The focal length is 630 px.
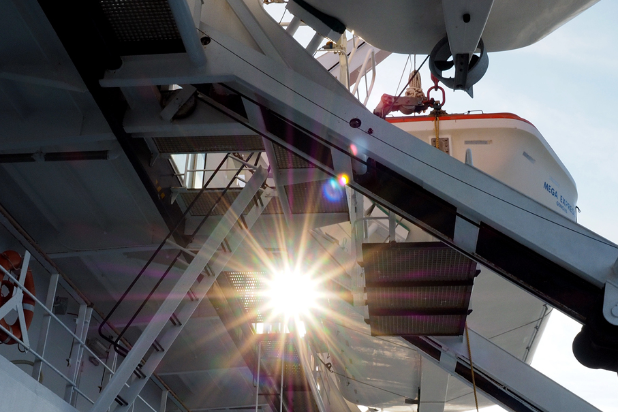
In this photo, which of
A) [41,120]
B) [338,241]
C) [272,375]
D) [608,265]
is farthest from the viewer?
[272,375]

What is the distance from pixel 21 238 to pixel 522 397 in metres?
5.05

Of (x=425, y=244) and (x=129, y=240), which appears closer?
(x=425, y=244)

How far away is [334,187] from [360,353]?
4.18 m

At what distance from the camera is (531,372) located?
6612mm

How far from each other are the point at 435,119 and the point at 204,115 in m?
3.23

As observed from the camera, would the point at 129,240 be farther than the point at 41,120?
Yes

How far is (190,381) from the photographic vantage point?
10.2 meters

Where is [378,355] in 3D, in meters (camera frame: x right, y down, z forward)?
(1.02, 2.19, 9.14)

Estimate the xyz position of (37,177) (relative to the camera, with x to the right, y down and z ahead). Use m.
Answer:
(-2.60, -0.27, 6.11)

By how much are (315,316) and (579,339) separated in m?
5.10

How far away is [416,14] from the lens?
4.27 metres

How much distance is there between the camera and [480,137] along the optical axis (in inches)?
278

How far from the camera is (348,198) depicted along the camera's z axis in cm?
565

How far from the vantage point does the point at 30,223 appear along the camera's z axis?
21.7 feet

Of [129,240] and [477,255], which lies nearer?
[477,255]

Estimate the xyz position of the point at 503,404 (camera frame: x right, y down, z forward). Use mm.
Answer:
(2142, 2186, 6819)

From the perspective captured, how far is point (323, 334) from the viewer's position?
9435 mm

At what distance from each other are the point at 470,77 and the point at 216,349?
6.10 metres

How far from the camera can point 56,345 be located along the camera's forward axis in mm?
7052

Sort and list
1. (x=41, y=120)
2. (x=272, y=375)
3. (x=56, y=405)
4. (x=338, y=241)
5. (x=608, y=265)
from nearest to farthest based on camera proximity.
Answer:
(x=608, y=265) → (x=56, y=405) → (x=41, y=120) → (x=338, y=241) → (x=272, y=375)

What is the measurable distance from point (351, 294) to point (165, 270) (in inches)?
84.6

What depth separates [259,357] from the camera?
887 cm
